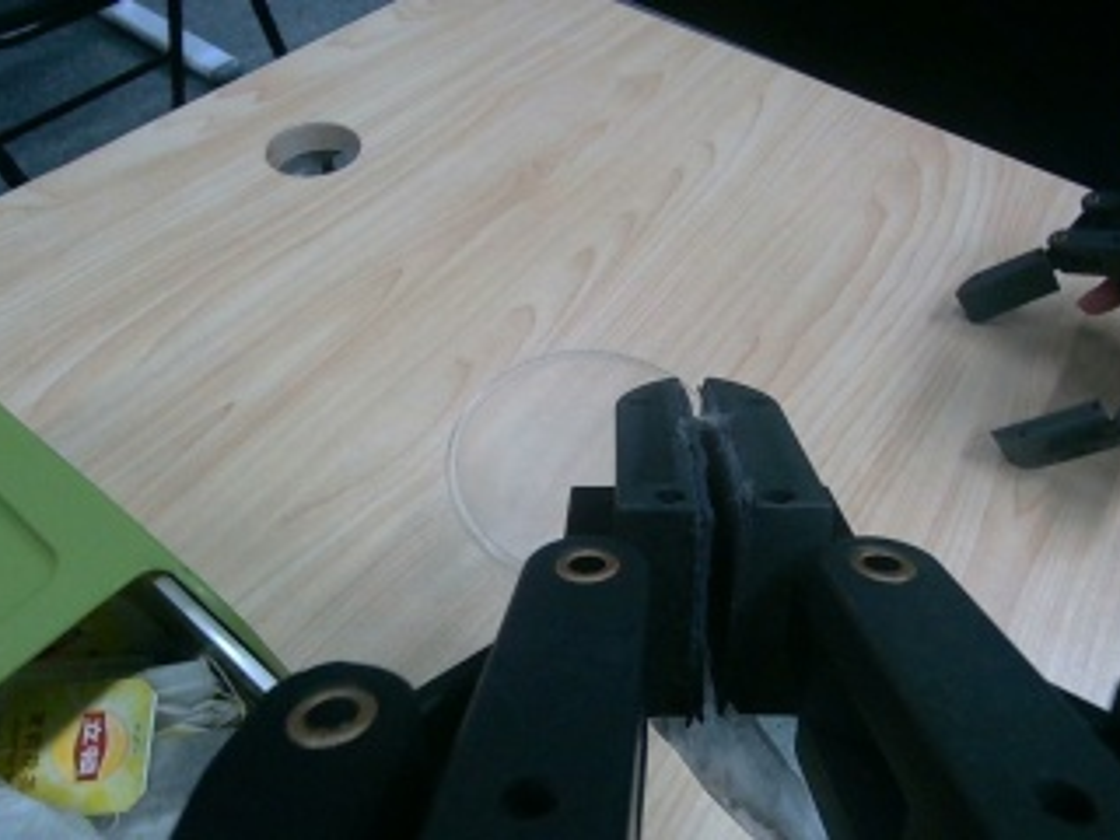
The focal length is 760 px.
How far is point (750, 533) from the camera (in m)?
0.080
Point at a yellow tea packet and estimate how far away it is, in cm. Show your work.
Position in the image: (71, 761)
Endpoints: (1, 734), (147, 751)
Size in pixels = sqrt((147 - 1)**2 + (751 - 734)**2) = 147 px
Actual size ~ 3.1 cm
Distance = focal length * actual size / size in pixels = 760 * 3.1 / 147 = 16.0 cm
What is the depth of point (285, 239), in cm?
36.4
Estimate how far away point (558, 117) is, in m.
0.438
